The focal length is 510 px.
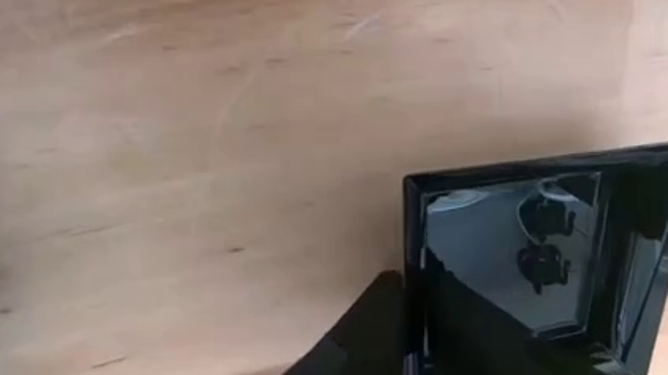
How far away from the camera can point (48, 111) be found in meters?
0.08

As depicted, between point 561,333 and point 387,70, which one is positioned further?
point 561,333

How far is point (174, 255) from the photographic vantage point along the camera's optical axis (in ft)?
0.31

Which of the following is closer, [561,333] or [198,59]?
[198,59]

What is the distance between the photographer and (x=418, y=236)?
0.306 ft

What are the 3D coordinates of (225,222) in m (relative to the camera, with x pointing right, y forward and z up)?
(-0.019, 0.094, -0.006)

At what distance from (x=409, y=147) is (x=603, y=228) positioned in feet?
0.15

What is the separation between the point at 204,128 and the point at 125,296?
35 millimetres

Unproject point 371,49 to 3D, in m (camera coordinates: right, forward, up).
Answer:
(0.007, 0.088, 0.023)

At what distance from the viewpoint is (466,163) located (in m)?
0.10

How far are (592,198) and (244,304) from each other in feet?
0.24

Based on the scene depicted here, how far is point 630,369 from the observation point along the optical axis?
10.8 cm

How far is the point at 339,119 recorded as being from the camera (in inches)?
3.61

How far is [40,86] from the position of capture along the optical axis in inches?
3.14

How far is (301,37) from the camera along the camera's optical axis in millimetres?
85

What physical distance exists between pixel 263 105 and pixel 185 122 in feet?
0.04

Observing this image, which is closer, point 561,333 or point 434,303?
point 434,303

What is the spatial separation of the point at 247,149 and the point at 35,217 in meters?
0.04

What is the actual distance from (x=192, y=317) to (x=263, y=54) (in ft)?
0.17

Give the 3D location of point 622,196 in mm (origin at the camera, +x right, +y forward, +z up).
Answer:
(58, 99, -2)

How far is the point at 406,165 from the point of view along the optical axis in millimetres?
98
